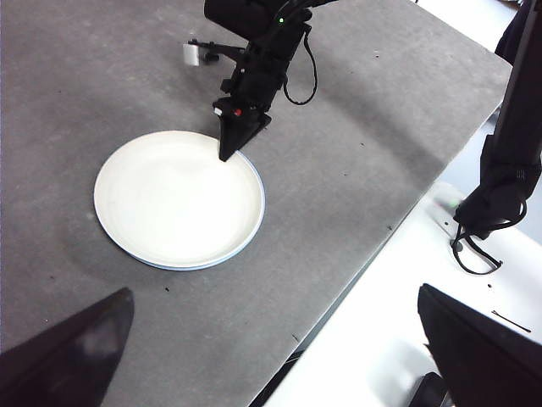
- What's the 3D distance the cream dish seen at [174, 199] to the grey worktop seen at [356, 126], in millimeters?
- Roughly 343 mm.
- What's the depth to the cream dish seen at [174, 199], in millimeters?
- Depth: 513 mm.
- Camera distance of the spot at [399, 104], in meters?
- Its depth is about 0.73 m.
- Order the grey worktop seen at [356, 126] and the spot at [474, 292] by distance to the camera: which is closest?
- It looks like the spot at [474, 292] is nearer.
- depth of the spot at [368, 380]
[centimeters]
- The spot at [368, 380] sits about 44 cm away.
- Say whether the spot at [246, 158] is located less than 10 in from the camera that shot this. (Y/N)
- N.
